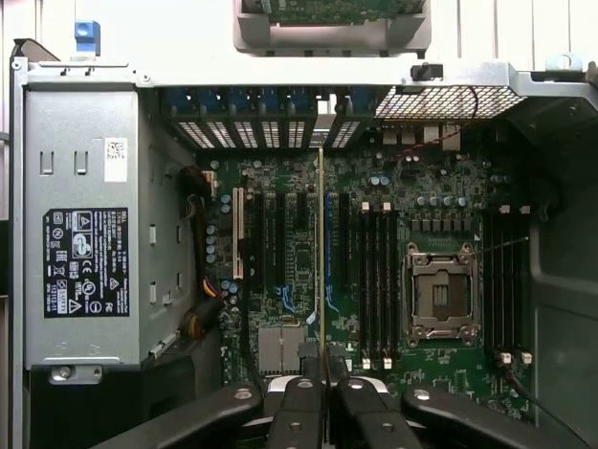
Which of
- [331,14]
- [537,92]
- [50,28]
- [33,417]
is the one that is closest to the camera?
[33,417]

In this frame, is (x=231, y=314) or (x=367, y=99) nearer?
(x=367, y=99)

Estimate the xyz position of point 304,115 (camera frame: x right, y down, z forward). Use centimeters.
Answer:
(0.4, -7.6, 26.5)

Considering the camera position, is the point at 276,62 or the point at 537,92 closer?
the point at 276,62

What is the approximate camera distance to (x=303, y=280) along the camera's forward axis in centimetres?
36.8

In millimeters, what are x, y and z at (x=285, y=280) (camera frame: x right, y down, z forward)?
(-13, 55, 368)

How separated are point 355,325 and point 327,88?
0.225m

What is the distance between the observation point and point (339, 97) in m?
0.264

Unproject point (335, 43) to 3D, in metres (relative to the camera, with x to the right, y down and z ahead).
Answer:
(0.038, -0.188, 0.392)

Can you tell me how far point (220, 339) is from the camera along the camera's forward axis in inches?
14.23

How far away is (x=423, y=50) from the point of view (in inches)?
15.61

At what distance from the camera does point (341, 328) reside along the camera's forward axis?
0.368 metres

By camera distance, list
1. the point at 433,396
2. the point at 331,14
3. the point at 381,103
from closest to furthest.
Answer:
the point at 433,396 → the point at 381,103 → the point at 331,14

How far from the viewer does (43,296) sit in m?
0.218

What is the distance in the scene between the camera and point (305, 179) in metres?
0.372

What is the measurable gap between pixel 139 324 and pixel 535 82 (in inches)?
11.47

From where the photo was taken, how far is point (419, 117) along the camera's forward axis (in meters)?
0.336

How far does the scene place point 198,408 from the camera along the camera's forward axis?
0.286 feet

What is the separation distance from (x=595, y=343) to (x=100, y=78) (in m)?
0.404

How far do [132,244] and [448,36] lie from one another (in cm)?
37.8

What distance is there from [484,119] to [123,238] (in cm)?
31.6

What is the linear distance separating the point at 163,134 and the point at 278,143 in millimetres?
108

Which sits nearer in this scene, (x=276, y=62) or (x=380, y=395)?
(x=380, y=395)
